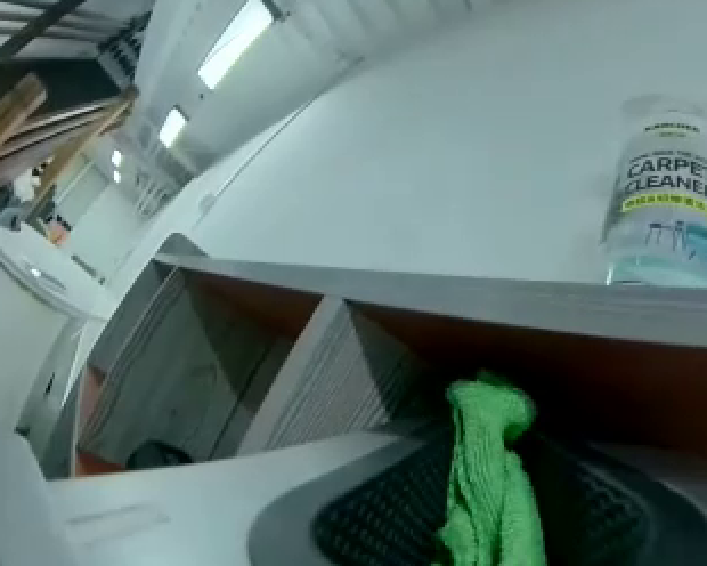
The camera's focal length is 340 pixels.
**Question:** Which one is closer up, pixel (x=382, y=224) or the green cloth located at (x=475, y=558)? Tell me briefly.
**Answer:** The green cloth located at (x=475, y=558) sits closer.

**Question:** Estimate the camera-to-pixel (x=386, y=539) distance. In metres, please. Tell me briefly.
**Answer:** It's about 0.075 meters away.

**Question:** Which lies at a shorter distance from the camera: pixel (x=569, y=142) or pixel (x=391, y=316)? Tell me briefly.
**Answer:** Pixel (x=391, y=316) is nearer.

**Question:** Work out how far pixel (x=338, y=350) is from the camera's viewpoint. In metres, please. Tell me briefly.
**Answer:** 0.114 meters, roughly.

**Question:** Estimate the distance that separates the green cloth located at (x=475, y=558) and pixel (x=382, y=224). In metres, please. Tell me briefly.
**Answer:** My estimate is 0.355 meters.

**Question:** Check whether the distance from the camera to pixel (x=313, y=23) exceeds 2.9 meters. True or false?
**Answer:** false

